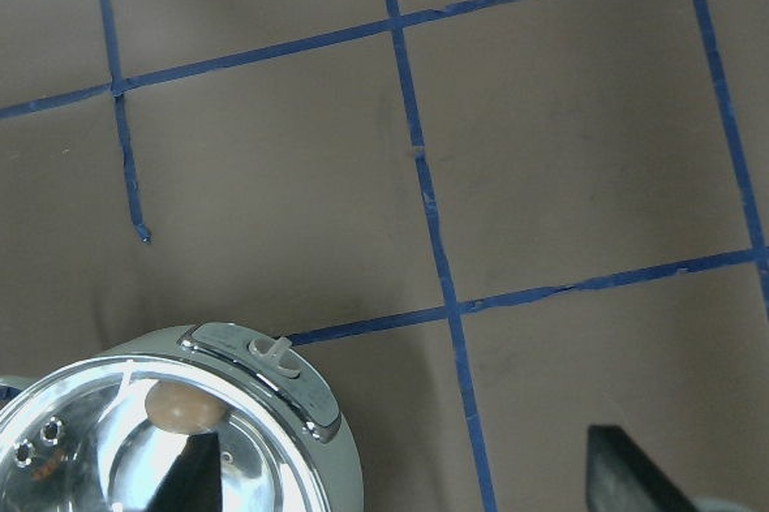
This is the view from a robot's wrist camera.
<question>Distance from the jaw tips to the egg along the approach axis? Use meters. Roughly is fine.</question>
<answer>0.25</answer>
<question>Distance from the jaw tips to the lid along the approach axis? Use meters. Roughly is fine.</question>
<answer>0.27</answer>
<question>Operator check: the egg left or right of TCP?</question>
<answer>left</answer>
<question>Is the lid to your left, gripper-wise?</question>
<answer>Yes</answer>
